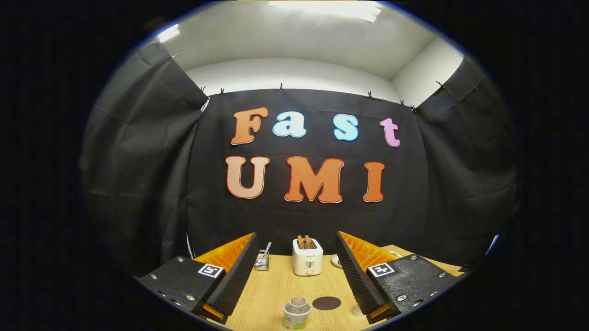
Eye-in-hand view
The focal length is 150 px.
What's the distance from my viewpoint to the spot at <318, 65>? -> 170.9 centimeters
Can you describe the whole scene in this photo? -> A wide fisheye view shows a wooden table with a white toaster, a clear cup and a dark round disc on it, and two gripper jaws reaching in from the lower left and right. Behind the table, black cloth hangs as a backdrop with large colourful letters spelling "Fast UMI".
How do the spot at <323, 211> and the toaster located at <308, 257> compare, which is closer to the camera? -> the toaster located at <308, 257>
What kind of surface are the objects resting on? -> They are resting on a light wooden table.
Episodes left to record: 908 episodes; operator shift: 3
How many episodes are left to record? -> 908 episodes
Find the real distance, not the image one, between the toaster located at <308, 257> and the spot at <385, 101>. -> 148.4 centimeters
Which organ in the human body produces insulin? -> The pancreas produces insulin.
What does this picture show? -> It shows a two-jawed gripper over a tabletop with a white toaster, in front of a black curtain with big colourful letters on it.
